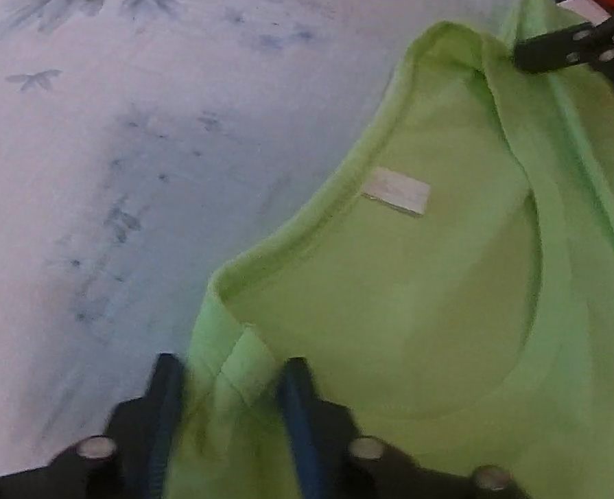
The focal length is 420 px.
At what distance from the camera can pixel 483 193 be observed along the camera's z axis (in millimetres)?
170

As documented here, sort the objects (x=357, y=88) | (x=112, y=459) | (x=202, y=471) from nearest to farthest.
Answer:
(x=112, y=459) < (x=202, y=471) < (x=357, y=88)

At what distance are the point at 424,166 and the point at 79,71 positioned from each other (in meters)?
0.153

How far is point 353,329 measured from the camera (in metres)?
0.138

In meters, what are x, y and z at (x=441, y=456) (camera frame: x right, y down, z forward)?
(0.048, 0.069, 0.128)

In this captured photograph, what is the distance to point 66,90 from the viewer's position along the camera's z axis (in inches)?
5.95

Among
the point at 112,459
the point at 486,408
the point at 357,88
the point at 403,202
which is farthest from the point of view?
the point at 357,88

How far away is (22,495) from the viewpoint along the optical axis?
0.195ft

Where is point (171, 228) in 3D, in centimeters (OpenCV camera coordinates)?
(-4.6, -0.7, 14.1)

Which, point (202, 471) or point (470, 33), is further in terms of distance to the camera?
point (470, 33)

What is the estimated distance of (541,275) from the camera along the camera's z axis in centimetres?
16.4

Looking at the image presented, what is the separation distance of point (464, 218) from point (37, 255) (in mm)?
162

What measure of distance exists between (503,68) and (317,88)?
0.113 meters

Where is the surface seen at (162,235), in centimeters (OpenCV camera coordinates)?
(-4.9, -0.5, 13.9)

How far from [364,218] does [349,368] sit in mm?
54

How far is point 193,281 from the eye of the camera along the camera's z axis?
136mm

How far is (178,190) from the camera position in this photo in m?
0.146

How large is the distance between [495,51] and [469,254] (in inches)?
4.94

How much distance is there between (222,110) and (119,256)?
7.1cm

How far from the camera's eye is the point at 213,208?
0.146 meters

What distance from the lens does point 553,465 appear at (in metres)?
0.135

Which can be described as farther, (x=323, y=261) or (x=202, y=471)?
(x=323, y=261)
